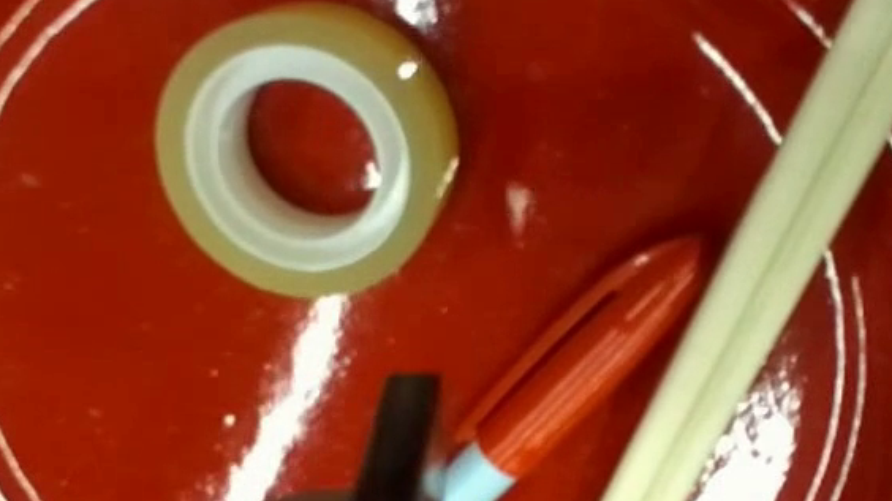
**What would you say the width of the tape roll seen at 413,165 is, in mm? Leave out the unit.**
50

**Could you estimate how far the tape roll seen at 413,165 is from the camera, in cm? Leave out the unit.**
17.9

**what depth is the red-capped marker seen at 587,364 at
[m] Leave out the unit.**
0.190

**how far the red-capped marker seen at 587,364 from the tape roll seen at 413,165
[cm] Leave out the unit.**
4.3

